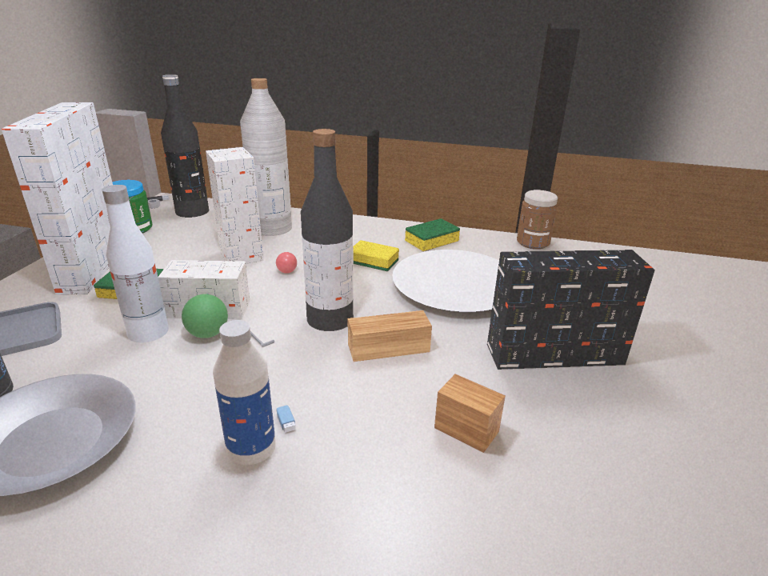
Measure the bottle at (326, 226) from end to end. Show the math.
Actual size ≈ 30.5 cm
Edge pixels: (325, 129), (328, 330)
Size in pixels = √((328 − 325)² + (330 − 129)²) = 201 px
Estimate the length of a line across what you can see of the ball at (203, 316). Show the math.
Actual size ≈ 6.2 cm
Edge pixels: (191, 333), (216, 298)
Size in pixels = √((216 − 191)² + (333 − 298)²) = 43 px
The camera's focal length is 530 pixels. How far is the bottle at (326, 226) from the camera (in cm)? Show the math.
Depth = focal length × actual size / size in pixels = 530 × 30.5 / 201 = 80.4 cm
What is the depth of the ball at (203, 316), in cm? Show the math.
Depth = focal length × actual size / size in pixels = 530 × 6.2 / 43 = 76.4 cm
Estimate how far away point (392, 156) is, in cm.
488.4
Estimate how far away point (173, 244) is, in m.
1.098
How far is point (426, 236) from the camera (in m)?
1.087
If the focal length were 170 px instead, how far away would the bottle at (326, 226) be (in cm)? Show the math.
Depth = focal length × actual size / size in pixels = 170 × 30.5 / 201 = 25.8 cm
